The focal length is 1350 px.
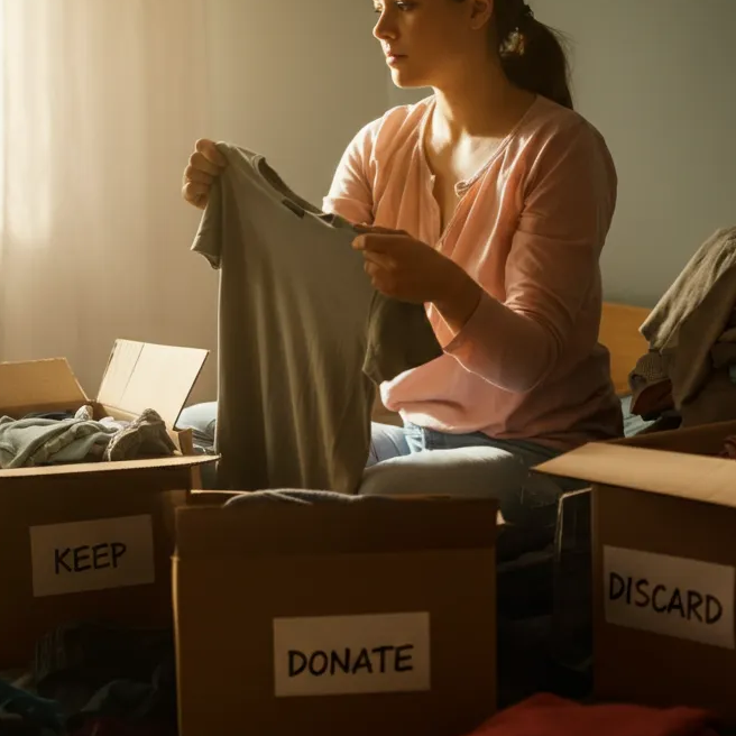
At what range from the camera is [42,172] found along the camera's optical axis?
9.62ft

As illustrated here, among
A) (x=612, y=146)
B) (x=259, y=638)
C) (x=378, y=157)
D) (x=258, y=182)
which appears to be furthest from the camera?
(x=612, y=146)

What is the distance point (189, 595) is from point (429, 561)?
220 mm

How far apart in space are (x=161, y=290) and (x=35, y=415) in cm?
131

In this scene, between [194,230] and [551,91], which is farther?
[194,230]

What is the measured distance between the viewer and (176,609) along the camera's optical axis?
123 centimetres

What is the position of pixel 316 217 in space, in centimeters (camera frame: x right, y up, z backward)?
(-6, 18, -163)

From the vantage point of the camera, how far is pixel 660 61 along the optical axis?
2.50 metres

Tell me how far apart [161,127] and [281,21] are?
44cm

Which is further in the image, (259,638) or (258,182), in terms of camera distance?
(258,182)

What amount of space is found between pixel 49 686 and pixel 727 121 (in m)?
1.55

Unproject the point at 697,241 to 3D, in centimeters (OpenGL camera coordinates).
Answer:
(60, 23, -245)

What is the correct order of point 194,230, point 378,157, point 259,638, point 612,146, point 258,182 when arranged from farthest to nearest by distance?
point 194,230 > point 612,146 > point 378,157 > point 258,182 > point 259,638

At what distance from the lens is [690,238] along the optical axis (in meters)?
2.46

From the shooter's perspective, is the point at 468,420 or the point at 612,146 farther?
the point at 612,146

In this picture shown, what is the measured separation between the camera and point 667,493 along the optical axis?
1267 mm

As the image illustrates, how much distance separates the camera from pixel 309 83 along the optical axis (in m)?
3.28

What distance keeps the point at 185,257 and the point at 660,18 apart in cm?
120

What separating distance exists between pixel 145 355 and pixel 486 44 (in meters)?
0.67

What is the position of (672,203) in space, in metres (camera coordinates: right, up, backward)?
(0.57, 0.31, -2.50)

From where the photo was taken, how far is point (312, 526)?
1.24 meters

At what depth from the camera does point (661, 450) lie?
143 cm

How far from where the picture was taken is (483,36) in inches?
75.4
